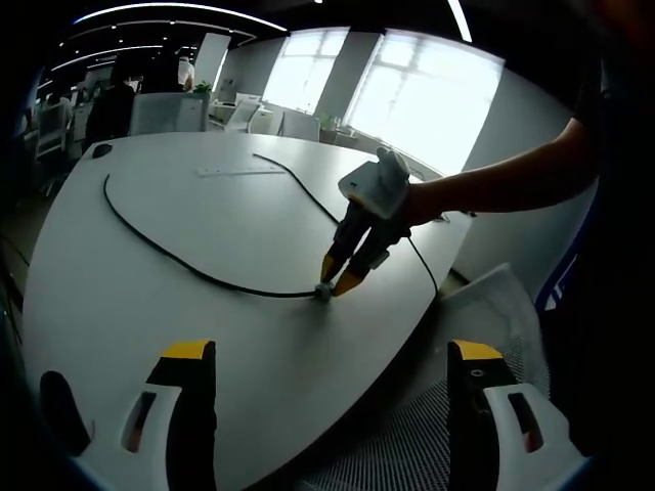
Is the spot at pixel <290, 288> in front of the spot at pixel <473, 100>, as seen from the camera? yes
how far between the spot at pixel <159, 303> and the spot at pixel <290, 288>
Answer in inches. 7.1 inches
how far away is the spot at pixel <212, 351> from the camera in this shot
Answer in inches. 3.5 inches
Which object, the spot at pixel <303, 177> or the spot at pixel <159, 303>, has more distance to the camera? the spot at pixel <303, 177>
